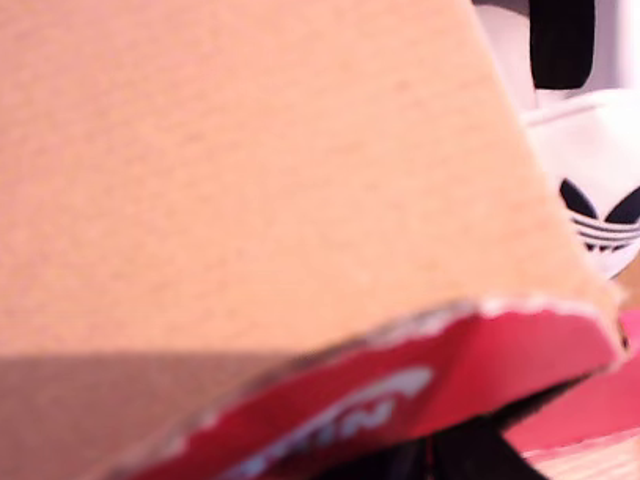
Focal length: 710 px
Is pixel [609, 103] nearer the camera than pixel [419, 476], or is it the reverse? pixel [419, 476]
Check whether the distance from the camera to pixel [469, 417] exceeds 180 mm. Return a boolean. false
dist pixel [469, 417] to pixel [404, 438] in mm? 12 mm
